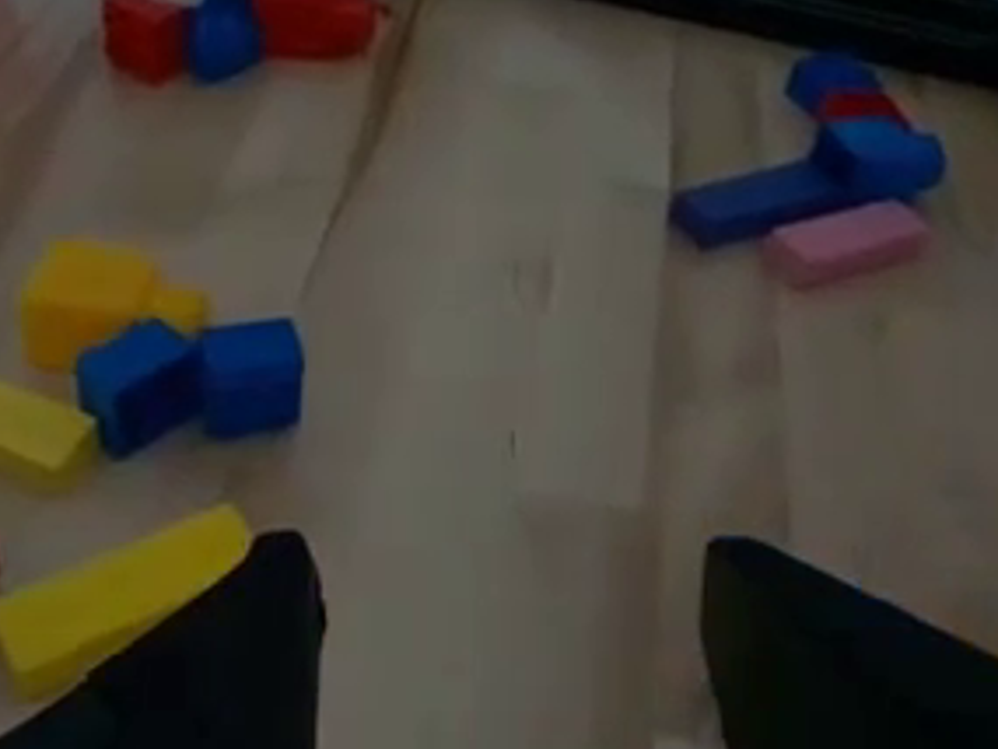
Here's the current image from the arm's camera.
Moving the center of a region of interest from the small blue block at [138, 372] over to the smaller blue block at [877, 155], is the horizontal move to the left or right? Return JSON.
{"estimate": "right"}
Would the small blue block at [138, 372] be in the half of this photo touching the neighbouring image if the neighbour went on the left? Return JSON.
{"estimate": "yes"}
